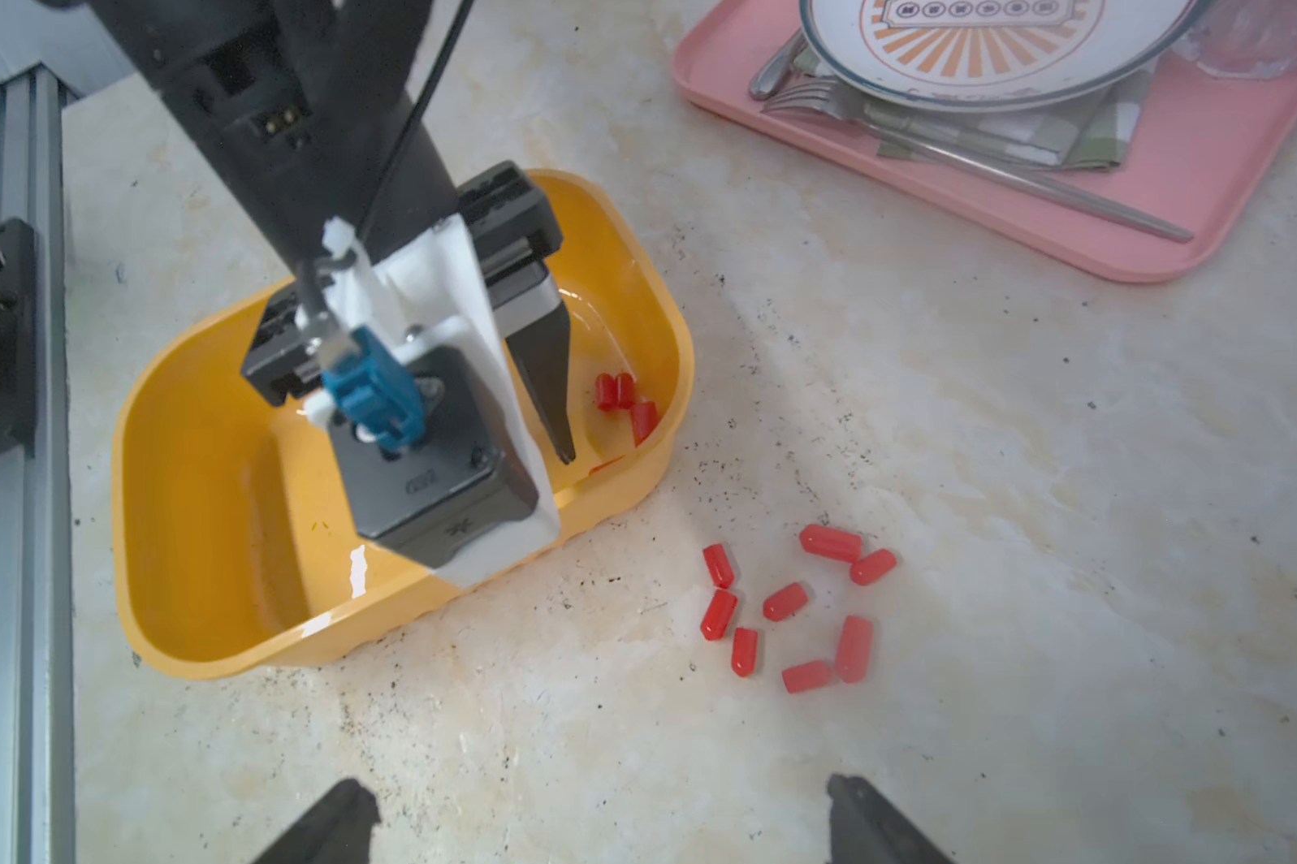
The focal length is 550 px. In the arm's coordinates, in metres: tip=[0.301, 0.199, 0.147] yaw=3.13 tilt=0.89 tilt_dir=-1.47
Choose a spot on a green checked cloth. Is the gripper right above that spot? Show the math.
Green checked cloth: pixel (1077, 134)
Spot straight below the gripper: (657, 758)
Error right in the picture ≈ 0.221 m
Error up in the picture ≈ 0.265 m
Picture right, in the arm's axes = (cos(yaw), sin(yaw)) = (cos(3.13), sin(3.13)) = (-1.000, 0.012)
Picture up, in the arm's axes = (-sin(yaw), cos(yaw)) = (-0.012, -1.000)
Move = error right * picture right + error up * picture up = 0.221 * (-1.000, 0.012) + 0.265 * (-0.012, -1.000) = (-0.224, -0.262) m
Target = tip + move = (0.301, 0.199) + (-0.224, -0.262) = (0.077, -0.063) m
Distance to move = sqrt((-0.224)^2 + (-0.262)^2) = 0.345 m
Lined up (within 0.02 m)? 0.345 >= 0.02, so no
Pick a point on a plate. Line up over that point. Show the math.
Plate: pixel (984, 36)
Spot straight below the gripper: (657, 758)
Error right in the picture ≈ 0.194 m
Error up in the picture ≈ 0.336 m
Picture right, in the arm's axes = (cos(yaw), sin(yaw)) = (cos(3.13), sin(3.13)) = (-1.000, 0.012)
Picture up, in the arm's axes = (-sin(yaw), cos(yaw)) = (-0.012, -1.000)
Move = error right * picture right + error up * picture up = 0.194 * (-1.000, 0.012) + 0.336 * (-0.012, -1.000) = (-0.198, -0.334) m
Target = tip + move = (0.301, 0.199) + (-0.198, -0.334) = (0.103, -0.135) m
Distance to move = sqrt((-0.198)^2 + (-0.334)^2) = 0.388 m
Already lined up (within 0.02 m)? 0.388 >= 0.02, so no
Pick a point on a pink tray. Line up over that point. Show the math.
Pink tray: pixel (1212, 134)
Spot straight below the gripper: (657, 758)
Error right in the picture ≈ 0.289 m
Error up in the picture ≈ 0.267 m
Picture right, in the arm's axes = (cos(yaw), sin(yaw)) = (cos(3.13), sin(3.13)) = (-1.000, 0.012)
Picture up, in the arm's axes = (-sin(yaw), cos(yaw)) = (-0.012, -1.000)
Move = error right * picture right + error up * picture up = 0.289 * (-1.000, 0.012) + 0.267 * (-0.012, -1.000) = (-0.292, -0.264) m
Target = tip + move = (0.301, 0.199) + (-0.292, -0.264) = (0.009, -0.065) m
Distance to move = sqrt((-0.292)^2 + (-0.264)^2) = 0.394 m
Already lined up (within 0.02 m)? 0.394 >= 0.02, so no
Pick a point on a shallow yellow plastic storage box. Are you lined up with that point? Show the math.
Shallow yellow plastic storage box: pixel (237, 540)
Spot straight below the gripper: (657, 758)
Error right in the picture ≈ -0.205 m
Error up in the picture ≈ 0.089 m
Picture right, in the arm's axes = (cos(yaw), sin(yaw)) = (cos(3.13), sin(3.13)) = (-1.000, 0.012)
Picture up, in the arm's axes = (-sin(yaw), cos(yaw)) = (-0.012, -1.000)
Move = error right * picture right + error up * picture up = -0.205 * (-1.000, 0.012) + 0.089 * (-0.012, -1.000) = (0.204, -0.091) m
Target = tip + move = (0.301, 0.199) + (0.204, -0.091) = (0.505, 0.108) m
Distance to move = sqrt(0.204^2 + (-0.091)^2) = 0.223 m
Lined up (within 0.02 m)? 0.223 >= 0.02, so no
